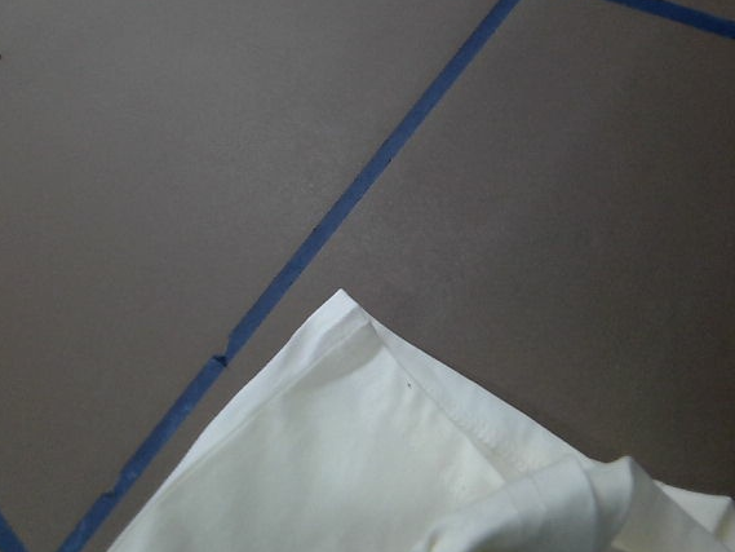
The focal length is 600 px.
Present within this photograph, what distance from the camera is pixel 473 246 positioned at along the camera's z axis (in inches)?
10.75

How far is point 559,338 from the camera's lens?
0.245 meters

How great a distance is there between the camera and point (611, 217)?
0.258 metres

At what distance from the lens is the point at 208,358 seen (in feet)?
0.950

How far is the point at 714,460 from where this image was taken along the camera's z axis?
21.0 cm

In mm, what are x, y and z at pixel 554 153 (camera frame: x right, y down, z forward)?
(88, -58, 279)

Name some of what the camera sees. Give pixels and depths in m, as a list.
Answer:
- table (526, 263): 0.262 m

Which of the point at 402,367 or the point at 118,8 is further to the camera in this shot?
the point at 118,8

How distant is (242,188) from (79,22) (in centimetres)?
22.4

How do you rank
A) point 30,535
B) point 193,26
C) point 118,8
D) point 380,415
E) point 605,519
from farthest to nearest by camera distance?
point 118,8, point 193,26, point 30,535, point 380,415, point 605,519

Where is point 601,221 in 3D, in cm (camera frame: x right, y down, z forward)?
(10.2, -2.4, 25.9)

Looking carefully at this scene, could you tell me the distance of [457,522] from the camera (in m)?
0.155

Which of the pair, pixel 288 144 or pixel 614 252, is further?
pixel 288 144

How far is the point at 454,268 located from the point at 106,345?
18.4 cm

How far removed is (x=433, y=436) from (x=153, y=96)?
28.0 cm

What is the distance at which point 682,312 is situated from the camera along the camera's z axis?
234 mm

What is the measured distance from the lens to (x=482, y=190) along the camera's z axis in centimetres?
28.3

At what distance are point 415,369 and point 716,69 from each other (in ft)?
0.643
